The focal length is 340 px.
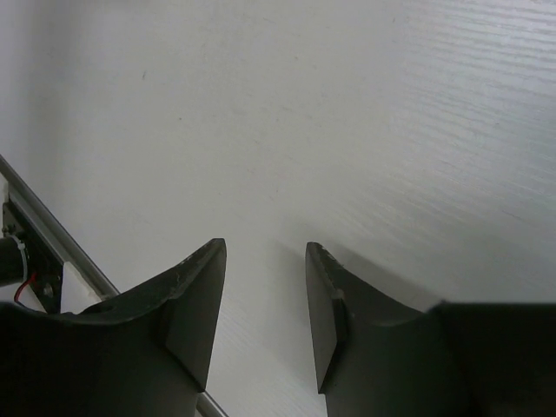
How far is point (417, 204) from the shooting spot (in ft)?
0.486

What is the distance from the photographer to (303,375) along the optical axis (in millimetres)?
201

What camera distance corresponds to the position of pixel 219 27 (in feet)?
0.666

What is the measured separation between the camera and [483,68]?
0.126 metres

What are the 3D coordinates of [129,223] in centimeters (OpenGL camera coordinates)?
(-13.2, -0.9, -29.9)

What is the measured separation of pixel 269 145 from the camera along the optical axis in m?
0.193

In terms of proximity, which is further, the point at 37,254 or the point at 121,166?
the point at 37,254

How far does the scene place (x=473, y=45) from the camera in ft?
0.416

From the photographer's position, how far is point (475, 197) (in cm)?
13.4

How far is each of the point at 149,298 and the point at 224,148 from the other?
0.469 feet

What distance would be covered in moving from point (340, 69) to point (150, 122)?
160mm

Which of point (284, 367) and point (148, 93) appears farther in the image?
point (148, 93)

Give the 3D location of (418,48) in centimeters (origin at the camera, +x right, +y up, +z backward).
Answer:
(5.8, 6.8, -13.9)

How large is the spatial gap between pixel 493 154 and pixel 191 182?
7.10 inches

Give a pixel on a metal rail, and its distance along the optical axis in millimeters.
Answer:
[56, 231], 407 millimeters

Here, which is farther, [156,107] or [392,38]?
[156,107]

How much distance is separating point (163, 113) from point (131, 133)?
0.047 meters

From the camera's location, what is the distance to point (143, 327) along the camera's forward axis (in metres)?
0.061
